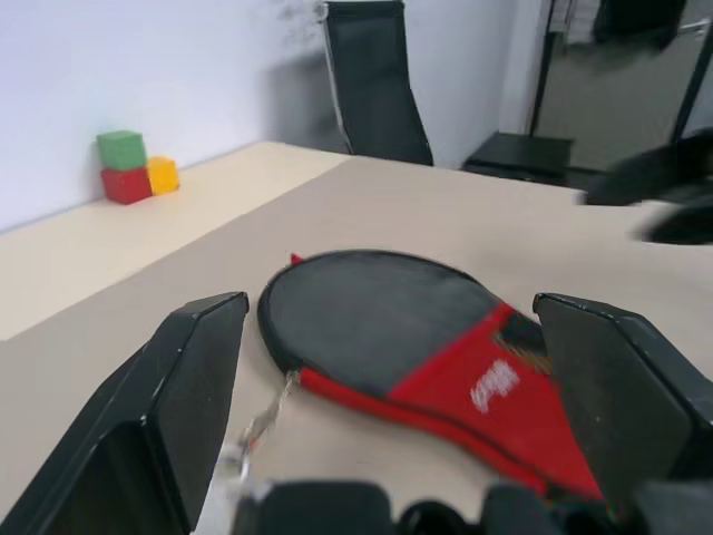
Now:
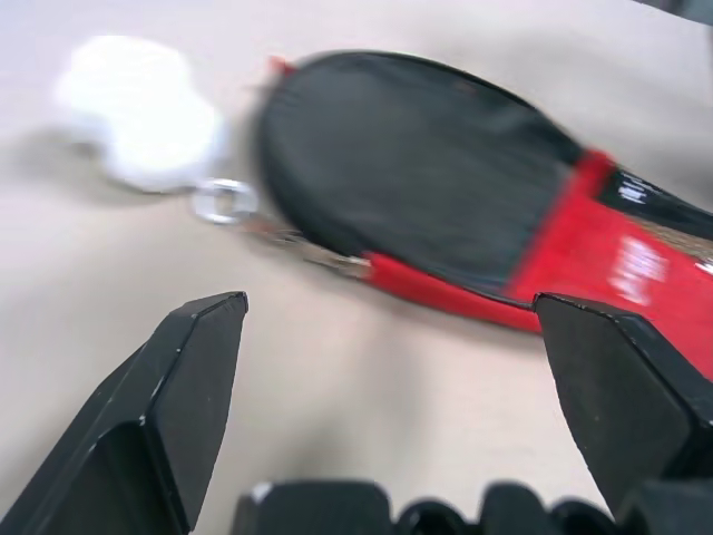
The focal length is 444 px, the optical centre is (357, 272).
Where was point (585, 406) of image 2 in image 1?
on the gripper
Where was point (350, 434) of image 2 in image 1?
out of view
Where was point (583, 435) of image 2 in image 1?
on the gripper
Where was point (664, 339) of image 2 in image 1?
on the gripper
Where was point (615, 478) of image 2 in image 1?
on the gripper
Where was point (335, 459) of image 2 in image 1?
out of view
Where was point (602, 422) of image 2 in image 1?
on the gripper
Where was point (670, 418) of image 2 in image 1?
on the gripper
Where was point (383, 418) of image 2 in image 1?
out of view
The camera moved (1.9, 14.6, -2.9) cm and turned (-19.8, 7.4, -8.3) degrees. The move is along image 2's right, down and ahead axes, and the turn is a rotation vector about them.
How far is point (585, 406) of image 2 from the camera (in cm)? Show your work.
Same point in image 1: it moves with the camera, so can't triangulate
Depth ≈ 8.1 cm
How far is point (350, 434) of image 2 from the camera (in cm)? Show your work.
Same point in image 1: out of view, so can't triangulate
Depth ≈ 13.6 cm
